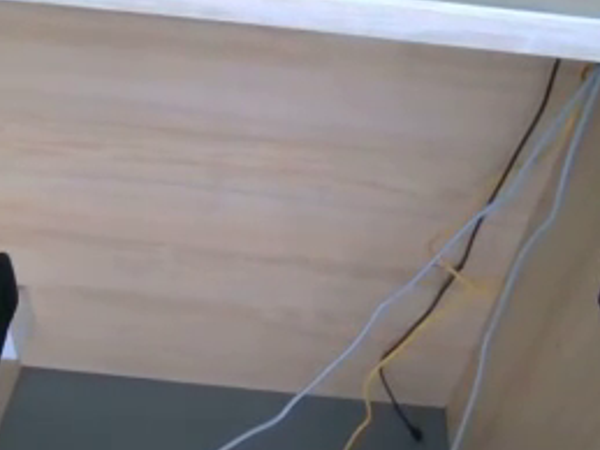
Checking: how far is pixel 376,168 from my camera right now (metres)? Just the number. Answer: 1.034
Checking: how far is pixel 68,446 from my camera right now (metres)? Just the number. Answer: 1.241
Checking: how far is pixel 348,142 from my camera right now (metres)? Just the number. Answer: 1.008
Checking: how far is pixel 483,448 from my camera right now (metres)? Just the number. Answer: 1.137
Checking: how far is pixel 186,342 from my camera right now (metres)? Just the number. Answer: 1.286
